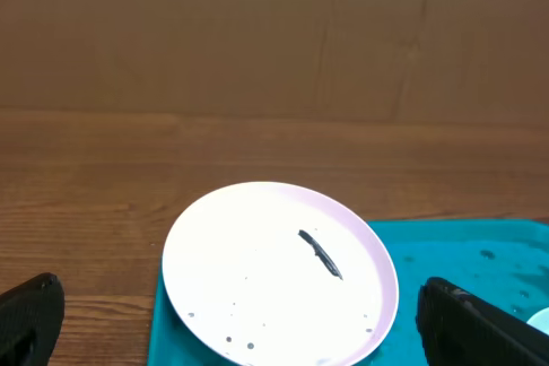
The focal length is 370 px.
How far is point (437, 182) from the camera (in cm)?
46.8
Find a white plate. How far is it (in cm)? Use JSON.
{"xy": [263, 303], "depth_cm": 28.2}
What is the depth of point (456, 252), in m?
0.352
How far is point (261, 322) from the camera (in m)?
0.268
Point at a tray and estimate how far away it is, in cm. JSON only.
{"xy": [522, 263], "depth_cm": 34.3}
